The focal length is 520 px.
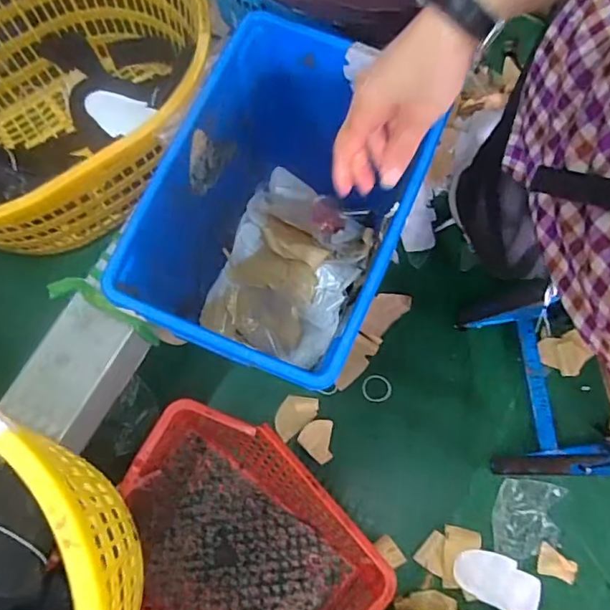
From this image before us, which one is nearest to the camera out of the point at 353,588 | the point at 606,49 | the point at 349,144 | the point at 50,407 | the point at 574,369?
the point at 349,144

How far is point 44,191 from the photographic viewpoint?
768 millimetres

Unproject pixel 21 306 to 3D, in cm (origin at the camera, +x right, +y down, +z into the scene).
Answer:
(-54.3, 0.3, 100.6)

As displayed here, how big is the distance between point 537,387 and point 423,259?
1.032 ft

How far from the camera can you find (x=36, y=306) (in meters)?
1.021

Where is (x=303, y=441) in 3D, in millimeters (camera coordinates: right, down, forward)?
(-2, 247, 941)

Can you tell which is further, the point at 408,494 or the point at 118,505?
the point at 408,494

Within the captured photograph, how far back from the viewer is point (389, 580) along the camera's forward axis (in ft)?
2.615

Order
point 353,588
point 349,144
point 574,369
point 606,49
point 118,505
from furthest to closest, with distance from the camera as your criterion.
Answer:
1. point 574,369
2. point 353,588
3. point 118,505
4. point 606,49
5. point 349,144

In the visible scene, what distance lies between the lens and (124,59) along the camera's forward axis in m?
1.113

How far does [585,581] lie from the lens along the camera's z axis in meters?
0.906

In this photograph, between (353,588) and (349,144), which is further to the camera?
(353,588)

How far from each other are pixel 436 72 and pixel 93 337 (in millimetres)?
617

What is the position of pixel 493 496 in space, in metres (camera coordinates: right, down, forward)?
(0.336, 0.341, 0.929)

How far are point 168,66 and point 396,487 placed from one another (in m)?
0.953

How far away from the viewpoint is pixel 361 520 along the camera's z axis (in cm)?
92.0

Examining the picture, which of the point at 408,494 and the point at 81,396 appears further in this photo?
the point at 408,494

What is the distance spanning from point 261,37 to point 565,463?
76.2cm

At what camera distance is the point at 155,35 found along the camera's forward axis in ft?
3.425

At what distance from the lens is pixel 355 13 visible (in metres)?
0.598

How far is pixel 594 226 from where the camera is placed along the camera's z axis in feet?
1.452

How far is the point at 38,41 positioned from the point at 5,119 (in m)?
0.170

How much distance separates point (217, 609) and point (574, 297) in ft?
2.487
